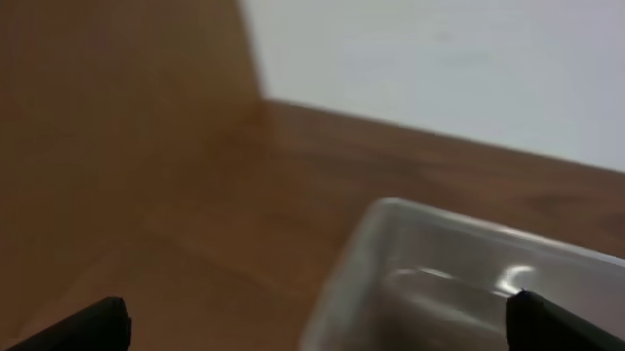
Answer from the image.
The point at [527, 43] appears at a camera distance of 45 cm.
As far as I can tell, the point at [520, 142] is 54 cm from the camera.
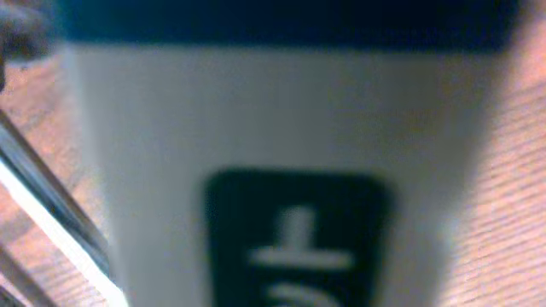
The point at [523, 137] appears at a camera distance of 9 cm.
As far as I can tell, the point at [491, 206] is 10 cm from the camera.
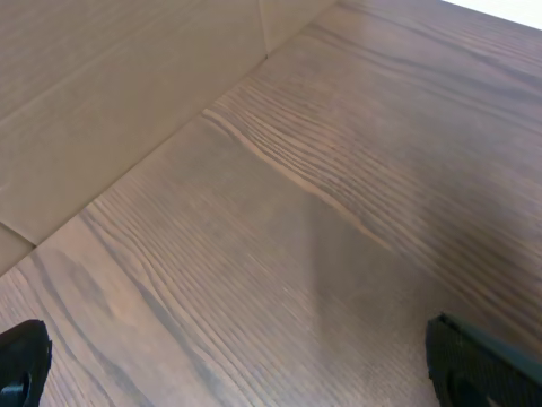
The brown cardboard sheet at [32, 102] appears at a camera distance of 32 cm.
As far as I can tell, the point at [171, 268] is 37 cm from the camera.
